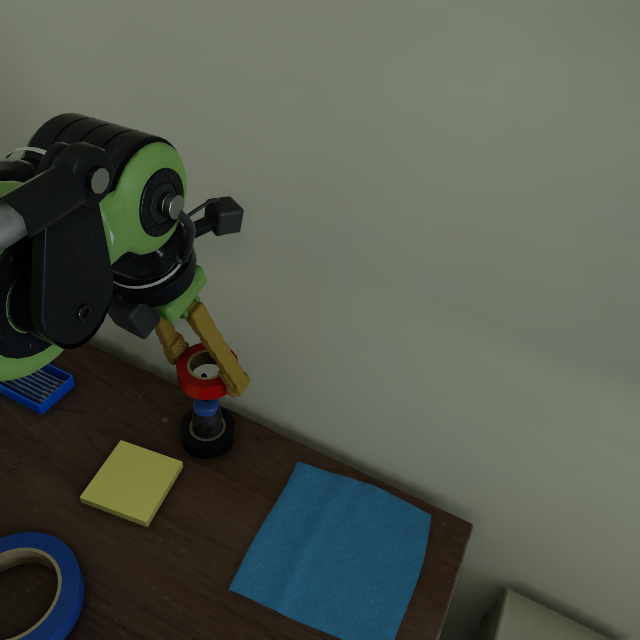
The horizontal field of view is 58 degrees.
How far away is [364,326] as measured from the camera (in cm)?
55.2

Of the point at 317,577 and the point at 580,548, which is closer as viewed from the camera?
the point at 317,577

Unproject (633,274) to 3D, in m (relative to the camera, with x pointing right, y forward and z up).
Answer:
(0.220, 0.409, 0.032)

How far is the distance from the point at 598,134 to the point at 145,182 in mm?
281

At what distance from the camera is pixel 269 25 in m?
0.420

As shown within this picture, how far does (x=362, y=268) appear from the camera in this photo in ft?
1.681

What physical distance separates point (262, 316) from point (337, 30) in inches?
11.58

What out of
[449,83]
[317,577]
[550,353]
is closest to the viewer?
[449,83]

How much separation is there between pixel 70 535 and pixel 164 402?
0.181 m

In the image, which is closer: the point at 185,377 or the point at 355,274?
the point at 355,274

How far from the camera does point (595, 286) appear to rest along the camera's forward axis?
0.426 m

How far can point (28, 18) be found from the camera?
20.23 inches

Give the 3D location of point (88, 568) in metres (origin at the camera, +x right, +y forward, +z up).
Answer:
(-0.219, 0.550, -0.235)

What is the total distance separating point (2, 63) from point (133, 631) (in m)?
0.543

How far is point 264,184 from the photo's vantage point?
50.6cm

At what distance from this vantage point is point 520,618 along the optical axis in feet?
2.148

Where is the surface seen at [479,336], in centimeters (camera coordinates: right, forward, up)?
(13.7, 49.9, -1.4)

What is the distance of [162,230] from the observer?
1.203ft

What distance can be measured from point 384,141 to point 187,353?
0.300 metres

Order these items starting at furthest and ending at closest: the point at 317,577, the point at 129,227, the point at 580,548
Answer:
the point at 580,548
the point at 317,577
the point at 129,227

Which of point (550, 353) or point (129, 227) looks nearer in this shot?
point (129, 227)

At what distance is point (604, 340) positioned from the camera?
449 millimetres

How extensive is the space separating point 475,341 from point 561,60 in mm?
233
